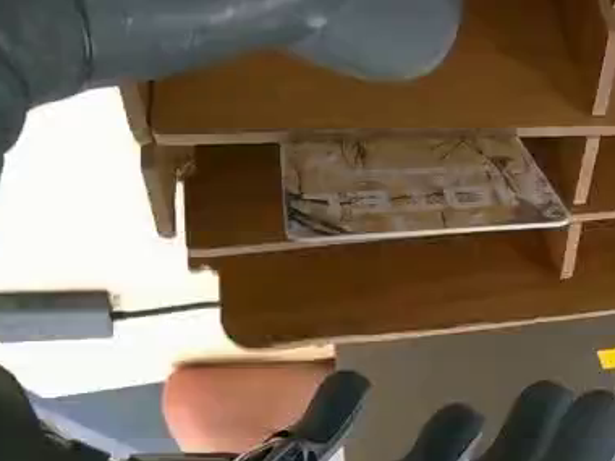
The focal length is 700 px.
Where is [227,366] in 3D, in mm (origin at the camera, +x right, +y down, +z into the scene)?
(-66, 117, 621)

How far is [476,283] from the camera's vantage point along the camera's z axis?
19.7cm

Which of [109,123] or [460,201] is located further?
[109,123]

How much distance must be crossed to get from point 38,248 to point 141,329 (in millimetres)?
124

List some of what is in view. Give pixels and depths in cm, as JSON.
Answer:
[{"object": "box", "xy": [547, 91], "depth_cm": 16.4}]

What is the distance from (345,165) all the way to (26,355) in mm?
473

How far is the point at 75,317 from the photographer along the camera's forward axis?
0.49 m

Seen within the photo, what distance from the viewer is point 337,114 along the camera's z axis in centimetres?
15.9

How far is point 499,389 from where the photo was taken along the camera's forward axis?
364 millimetres

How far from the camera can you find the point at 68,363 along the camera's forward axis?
582 millimetres

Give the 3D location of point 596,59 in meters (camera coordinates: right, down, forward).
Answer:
(0.067, -0.040, 0.156)

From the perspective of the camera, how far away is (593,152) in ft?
0.55

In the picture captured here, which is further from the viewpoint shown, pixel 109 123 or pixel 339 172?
pixel 109 123

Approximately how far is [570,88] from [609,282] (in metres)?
0.06

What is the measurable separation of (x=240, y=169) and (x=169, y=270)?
298 mm

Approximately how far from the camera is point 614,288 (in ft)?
0.63

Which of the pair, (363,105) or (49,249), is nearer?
(363,105)

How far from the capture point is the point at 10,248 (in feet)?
1.42
